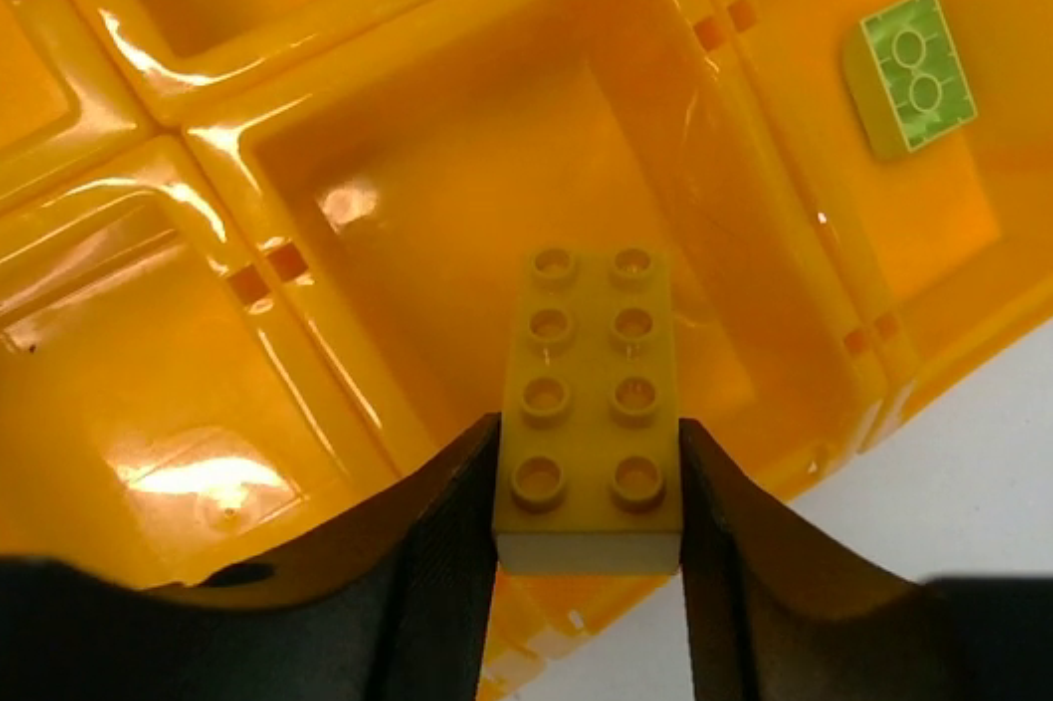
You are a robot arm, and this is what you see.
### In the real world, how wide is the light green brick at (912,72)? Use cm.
That'd be about 3.7 centimeters.

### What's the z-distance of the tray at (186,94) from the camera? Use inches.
I'd estimate 6.2 inches.

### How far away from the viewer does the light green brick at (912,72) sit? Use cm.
About 26.3 centimeters from the camera.

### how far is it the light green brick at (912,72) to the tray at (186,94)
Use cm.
They're about 22.0 centimeters apart.

